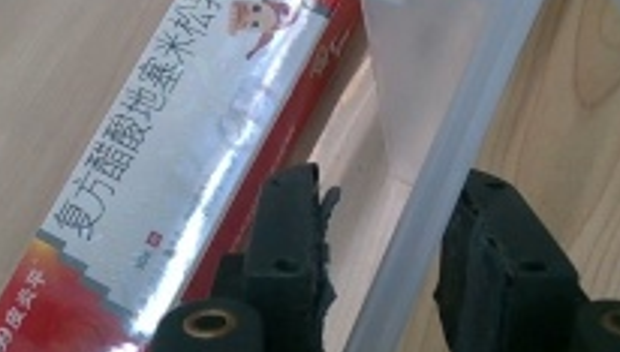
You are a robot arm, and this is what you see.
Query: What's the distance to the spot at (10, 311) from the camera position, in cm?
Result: Depth: 15.4 centimetres.
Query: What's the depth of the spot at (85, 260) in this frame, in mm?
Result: The camera is 153 millimetres from the spot at (85, 260).
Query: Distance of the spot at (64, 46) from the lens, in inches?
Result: It's roughly 8.1 inches from the lens.
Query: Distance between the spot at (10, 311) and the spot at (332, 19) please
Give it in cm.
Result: I get 10.5 centimetres.
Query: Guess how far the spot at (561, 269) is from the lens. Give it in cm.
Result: That's 7.5 centimetres.
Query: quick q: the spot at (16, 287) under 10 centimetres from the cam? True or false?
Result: false
